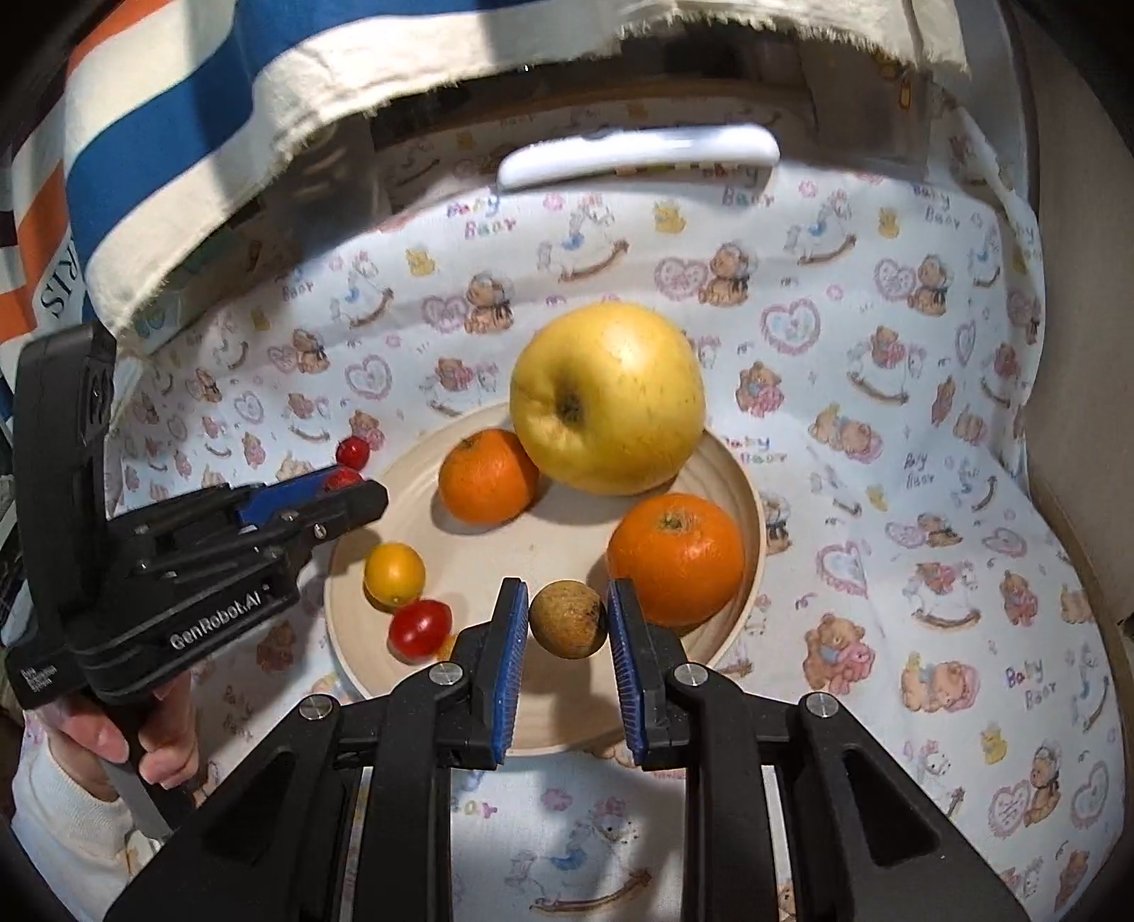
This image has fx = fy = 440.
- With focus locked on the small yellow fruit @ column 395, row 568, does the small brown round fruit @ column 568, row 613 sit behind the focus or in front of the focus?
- In front of the focus
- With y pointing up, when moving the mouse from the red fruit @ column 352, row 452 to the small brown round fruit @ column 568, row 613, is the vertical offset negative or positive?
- Negative
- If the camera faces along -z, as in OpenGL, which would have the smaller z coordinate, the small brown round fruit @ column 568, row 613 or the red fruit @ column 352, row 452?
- The red fruit
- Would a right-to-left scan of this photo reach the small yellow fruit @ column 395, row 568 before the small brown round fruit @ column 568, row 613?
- No
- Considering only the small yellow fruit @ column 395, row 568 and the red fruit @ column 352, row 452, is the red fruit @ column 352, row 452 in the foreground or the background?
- The background
